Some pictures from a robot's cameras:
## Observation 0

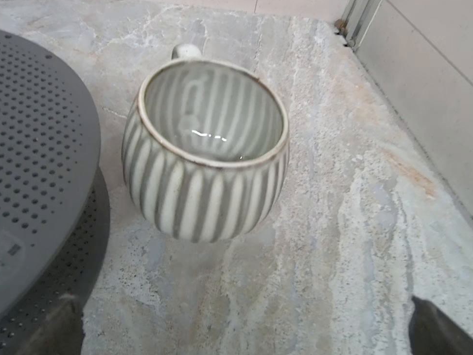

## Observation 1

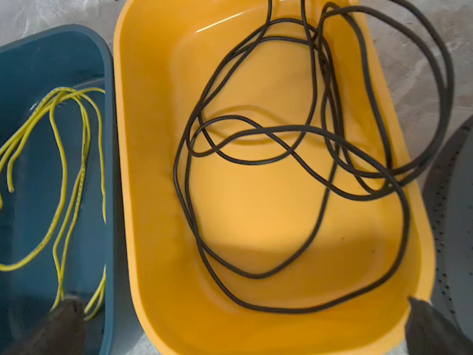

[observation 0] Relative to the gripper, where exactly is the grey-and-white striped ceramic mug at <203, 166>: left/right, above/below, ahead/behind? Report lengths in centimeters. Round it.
Left by 2cm, up by 0cm, forward by 7cm
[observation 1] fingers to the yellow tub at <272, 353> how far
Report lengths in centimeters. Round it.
9cm
